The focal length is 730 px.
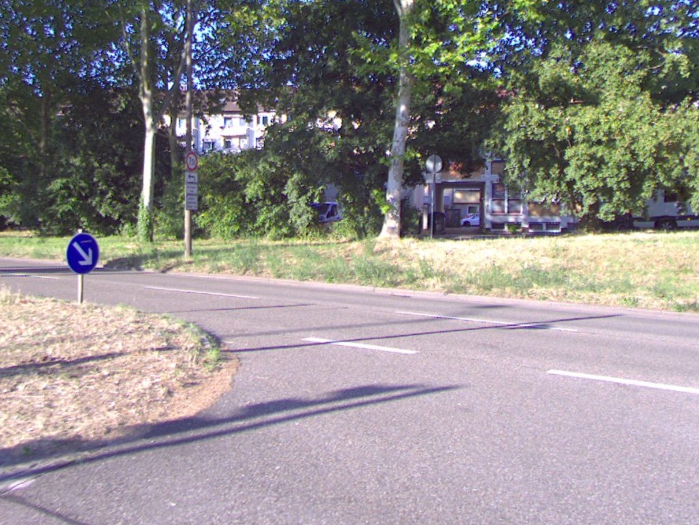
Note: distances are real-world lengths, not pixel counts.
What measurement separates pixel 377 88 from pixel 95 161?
15684mm

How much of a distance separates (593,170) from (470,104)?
15.8ft

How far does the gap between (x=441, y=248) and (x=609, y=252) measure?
169 inches

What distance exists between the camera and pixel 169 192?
1406 inches

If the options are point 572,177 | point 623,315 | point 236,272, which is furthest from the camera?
point 572,177

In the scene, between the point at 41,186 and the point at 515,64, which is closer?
the point at 515,64

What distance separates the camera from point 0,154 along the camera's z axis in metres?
41.1

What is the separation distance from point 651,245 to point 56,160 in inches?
1184

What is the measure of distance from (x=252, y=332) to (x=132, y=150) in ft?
98.8

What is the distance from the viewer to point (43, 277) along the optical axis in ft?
55.7

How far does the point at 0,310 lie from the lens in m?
9.63

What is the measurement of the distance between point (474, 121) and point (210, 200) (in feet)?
41.8

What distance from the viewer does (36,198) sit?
37032 mm

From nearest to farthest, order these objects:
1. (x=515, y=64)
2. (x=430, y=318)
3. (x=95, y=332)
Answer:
1. (x=95, y=332)
2. (x=430, y=318)
3. (x=515, y=64)

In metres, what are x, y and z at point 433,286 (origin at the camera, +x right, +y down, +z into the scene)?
(1.87, 0.51, 16.95)

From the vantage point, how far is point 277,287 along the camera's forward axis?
16203 millimetres

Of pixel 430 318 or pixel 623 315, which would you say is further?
pixel 623 315

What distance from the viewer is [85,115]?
128 ft

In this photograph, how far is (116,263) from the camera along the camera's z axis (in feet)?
70.4

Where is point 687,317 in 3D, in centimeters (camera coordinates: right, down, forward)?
(580, 89, 1357)

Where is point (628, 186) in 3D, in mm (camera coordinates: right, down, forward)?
(8793, -2352, 24484)

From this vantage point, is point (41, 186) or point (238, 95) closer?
point (41, 186)

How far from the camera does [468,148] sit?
29.3m
